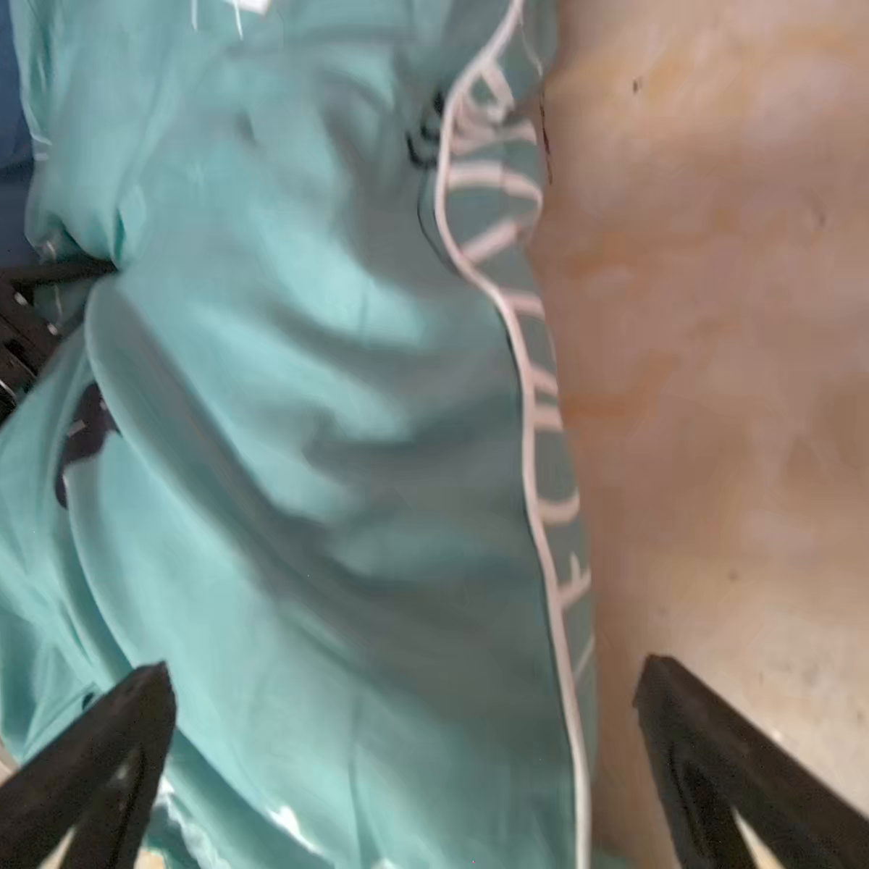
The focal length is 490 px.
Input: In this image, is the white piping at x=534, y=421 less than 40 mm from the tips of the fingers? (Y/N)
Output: N
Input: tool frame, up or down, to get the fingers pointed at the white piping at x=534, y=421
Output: up
